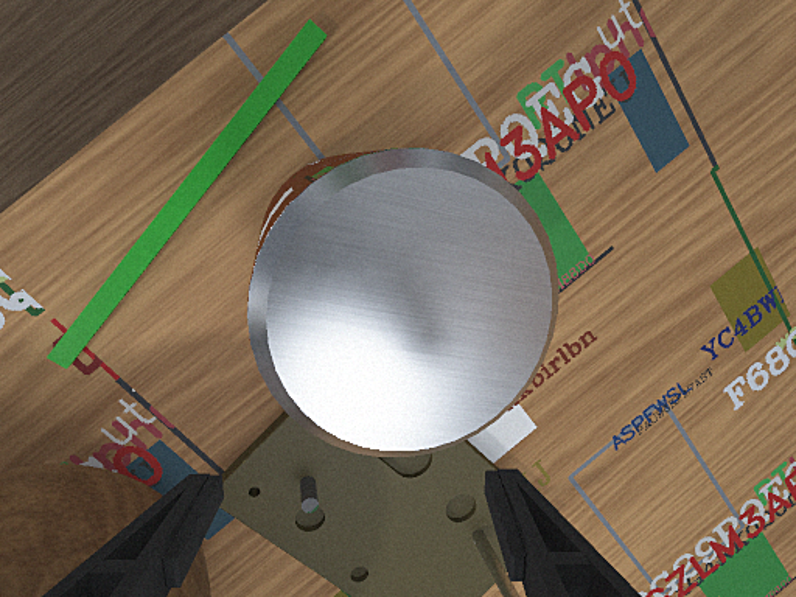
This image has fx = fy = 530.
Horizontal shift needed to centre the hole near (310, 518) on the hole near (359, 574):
0.04 m
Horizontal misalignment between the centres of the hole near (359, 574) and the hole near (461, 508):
0.06 m
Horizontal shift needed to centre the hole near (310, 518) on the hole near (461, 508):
0.07 m
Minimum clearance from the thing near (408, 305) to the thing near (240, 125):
0.02 m
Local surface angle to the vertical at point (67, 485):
9 degrees
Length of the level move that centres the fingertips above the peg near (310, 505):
0.08 m
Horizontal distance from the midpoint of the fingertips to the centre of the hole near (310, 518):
0.10 m
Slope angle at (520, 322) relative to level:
0 degrees
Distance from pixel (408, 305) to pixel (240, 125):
0.12 m
